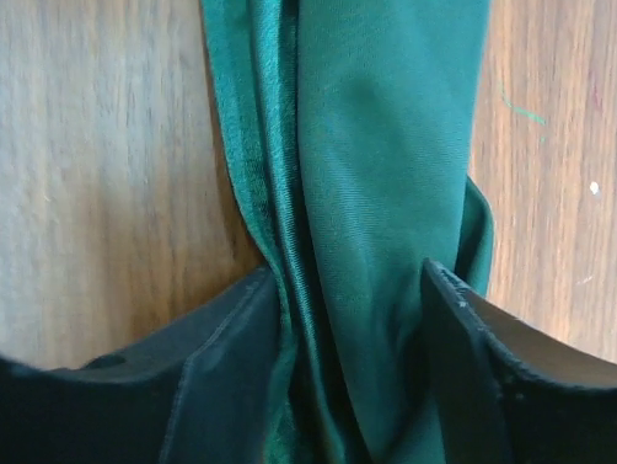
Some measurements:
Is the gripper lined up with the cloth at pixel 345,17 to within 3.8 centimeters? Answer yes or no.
No
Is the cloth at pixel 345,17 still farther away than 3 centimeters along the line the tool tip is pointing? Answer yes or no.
Yes
